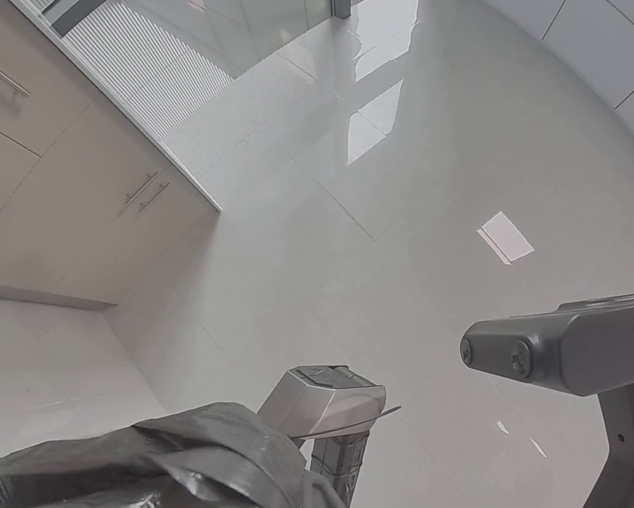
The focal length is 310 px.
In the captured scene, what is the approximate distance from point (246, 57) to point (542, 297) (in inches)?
72.17

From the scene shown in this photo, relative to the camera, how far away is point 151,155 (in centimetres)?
90.4

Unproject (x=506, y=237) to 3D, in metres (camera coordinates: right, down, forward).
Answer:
(0.831, -0.099, 1.282)

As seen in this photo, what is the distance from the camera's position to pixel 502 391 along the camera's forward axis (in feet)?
3.684

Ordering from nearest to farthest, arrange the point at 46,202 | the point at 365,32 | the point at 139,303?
1. the point at 46,202
2. the point at 139,303
3. the point at 365,32

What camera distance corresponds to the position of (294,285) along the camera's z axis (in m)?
1.289

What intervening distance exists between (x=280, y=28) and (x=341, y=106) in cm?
59.2

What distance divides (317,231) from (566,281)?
1.153 metres

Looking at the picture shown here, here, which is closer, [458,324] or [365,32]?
[458,324]

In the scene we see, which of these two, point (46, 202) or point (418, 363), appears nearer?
point (46, 202)

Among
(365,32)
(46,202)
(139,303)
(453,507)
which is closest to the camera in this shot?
(46,202)

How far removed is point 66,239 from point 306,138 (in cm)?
109.1

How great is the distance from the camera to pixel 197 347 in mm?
1251

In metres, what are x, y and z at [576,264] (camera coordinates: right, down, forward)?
(1.208, -0.003, 1.229)

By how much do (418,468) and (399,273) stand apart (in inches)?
32.13

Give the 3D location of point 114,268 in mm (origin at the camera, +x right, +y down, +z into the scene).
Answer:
(-825, 33, 1130)

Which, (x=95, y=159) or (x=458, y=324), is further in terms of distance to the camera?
(x=458, y=324)

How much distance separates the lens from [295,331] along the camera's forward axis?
124.0cm

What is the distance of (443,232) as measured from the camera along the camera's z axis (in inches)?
51.36

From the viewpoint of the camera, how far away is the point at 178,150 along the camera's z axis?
4.916ft

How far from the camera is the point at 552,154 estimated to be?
1368 millimetres

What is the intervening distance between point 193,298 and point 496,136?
1614mm

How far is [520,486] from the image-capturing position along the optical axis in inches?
39.54
